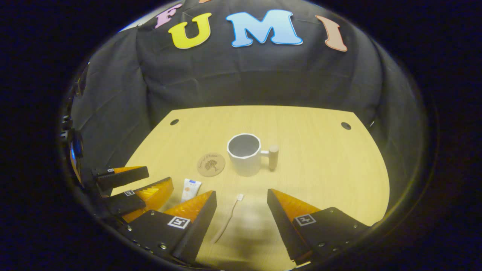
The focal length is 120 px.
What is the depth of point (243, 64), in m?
0.54
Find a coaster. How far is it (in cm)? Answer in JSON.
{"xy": [211, 164], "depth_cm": 32.2}
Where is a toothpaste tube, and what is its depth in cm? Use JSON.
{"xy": [190, 189], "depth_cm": 26.9}
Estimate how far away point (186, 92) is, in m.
0.76
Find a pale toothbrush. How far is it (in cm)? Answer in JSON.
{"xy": [228, 217], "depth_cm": 21.9}
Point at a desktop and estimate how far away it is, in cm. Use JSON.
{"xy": [320, 158], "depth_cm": 32.4}
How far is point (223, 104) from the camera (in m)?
0.78
